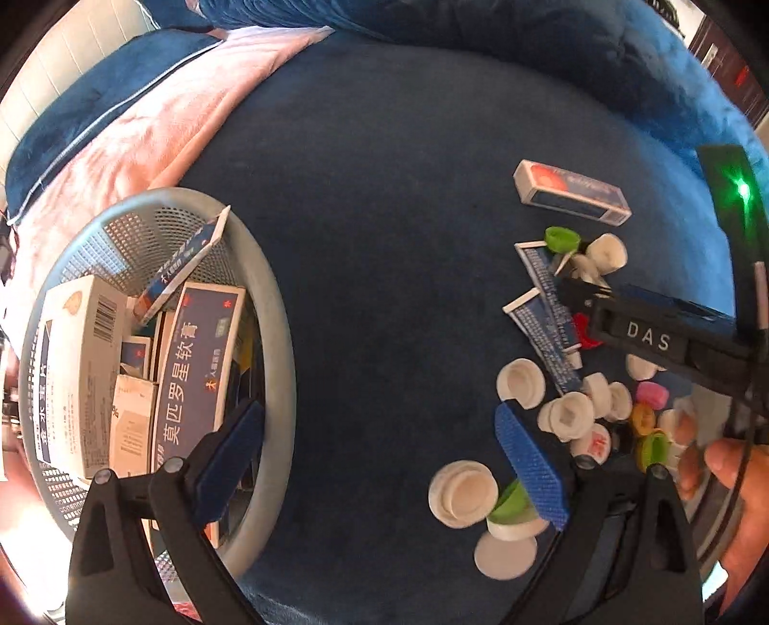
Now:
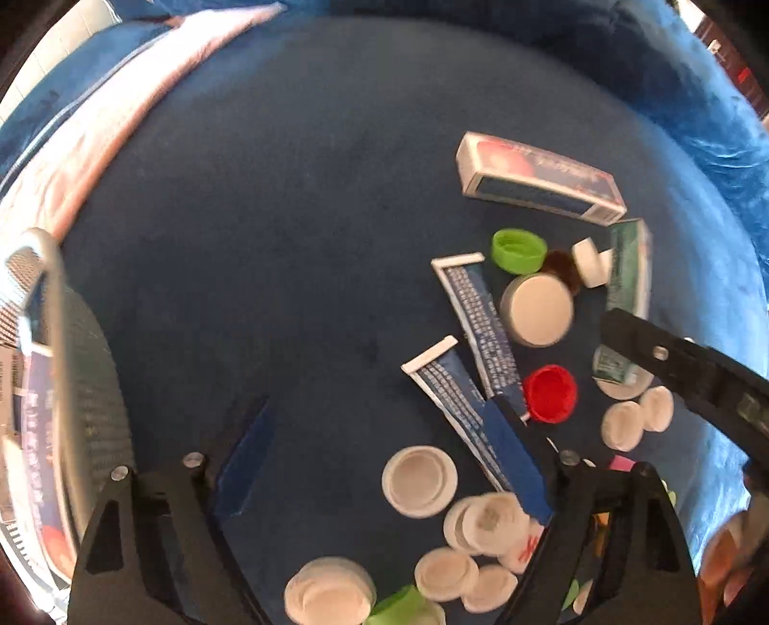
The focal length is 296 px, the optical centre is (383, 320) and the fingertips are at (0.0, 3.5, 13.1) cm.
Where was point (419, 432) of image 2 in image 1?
[518, 351]
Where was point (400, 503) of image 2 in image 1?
[511, 400]
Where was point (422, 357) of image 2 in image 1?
[515, 302]
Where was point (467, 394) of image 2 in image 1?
[543, 328]
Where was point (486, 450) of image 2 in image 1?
[558, 366]
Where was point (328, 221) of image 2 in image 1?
[435, 215]
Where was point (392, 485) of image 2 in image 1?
[505, 384]
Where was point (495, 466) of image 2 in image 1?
[564, 376]
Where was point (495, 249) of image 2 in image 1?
[548, 238]
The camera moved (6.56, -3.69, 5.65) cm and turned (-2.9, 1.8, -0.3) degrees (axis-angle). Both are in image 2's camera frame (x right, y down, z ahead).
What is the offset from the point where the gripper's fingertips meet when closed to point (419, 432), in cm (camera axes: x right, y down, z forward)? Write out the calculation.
Match in image 1: (518, 351)
Lens distortion: small
Without the rotation = (518, 351) rotated by (2.9, -1.8, 0.3) degrees = (506, 336)
Shift in y = 336 - 432 = -96 px
Pixels from centre = 336 - 320 = 16 px
Depth = (focal length × move down - pixels from centre × move ahead) / shift = (296 × (-3.69) - 16 × 5.65) / (-96) = (-1092.24 - 90.4) / (-96) = -1182.64 / (-96) = 12.3 cm
Right of the camera ≈ 1.6 cm
Down from the camera ≈ 4.9 cm
From the fingertips = (right, down, depth) - fingertips = (1.6, 4.9, 12.3) - (0.0, 3.5, 13.1) = (1.6, 1.4, -0.8) cm
Between the fingers? maybe
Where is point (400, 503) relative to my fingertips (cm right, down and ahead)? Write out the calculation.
Match in image 1: (511, 400)
Lens distortion: too large to triangulate
Depth by eye ≈ 11.1 cm
Right of the camera ≈ 0.7 cm
Down from the camera ≈ 8.0 cm
From the fingertips = (right, down, depth) - fingertips = (0.7, 8.0, 11.1) - (0.0, 3.5, 13.1) = (0.7, 4.5, -2.0) cm
Between the fingers? no
